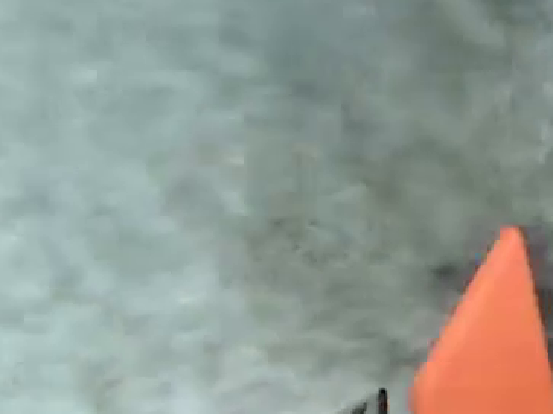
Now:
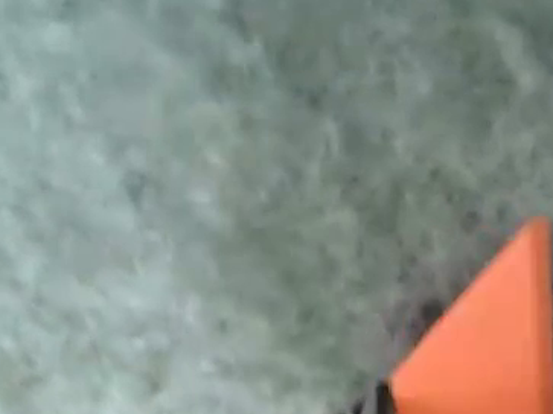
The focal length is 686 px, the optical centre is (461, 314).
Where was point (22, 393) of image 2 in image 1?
[105, 396]
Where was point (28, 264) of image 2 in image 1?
[97, 279]
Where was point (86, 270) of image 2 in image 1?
[143, 277]
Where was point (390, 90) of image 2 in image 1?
[374, 72]
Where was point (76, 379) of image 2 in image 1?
[148, 379]
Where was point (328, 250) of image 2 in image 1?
[343, 228]
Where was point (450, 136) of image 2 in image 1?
[433, 104]
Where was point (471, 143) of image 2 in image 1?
[453, 107]
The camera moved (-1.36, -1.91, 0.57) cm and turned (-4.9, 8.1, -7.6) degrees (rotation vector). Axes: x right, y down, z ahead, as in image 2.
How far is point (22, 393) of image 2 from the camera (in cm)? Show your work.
Same point in image 1: (105, 396)
Lens distortion: small
Without the rotation = (105, 396) rotated by (4.9, -8.1, 7.6) degrees = (-32, 283)
Parallax in y = 283 - 393 = -110 px
Pixels from centre = 283 - 314 = -31 px
Depth = (focal length * move down - pixels from centre * move ahead) / parallax = (686 * (-1.91) - (-31) * 0.57) / (-110) = (-1310.26 - (-17.67)) / (-110) = -1292.59 / (-110) = 11.8 cm
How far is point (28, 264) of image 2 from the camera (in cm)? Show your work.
Same point in image 1: (97, 279)
Lens distortion: small
Without the rotation = (97, 279) rotated by (4.9, -8.1, 7.6) degrees = (-30, 154)
Parallax in y = 154 - 264 = -110 px
Pixels from centre = 154 - 314 = -160 px
Depth = (focal length * move down - pixels from centre * move ahead) / parallax = (686 * (-1.91) - (-160) * 0.57) / (-110) = (-1310.26 - (-91.2)) / (-110) = -1219.06 / (-110) = 11.1 cm
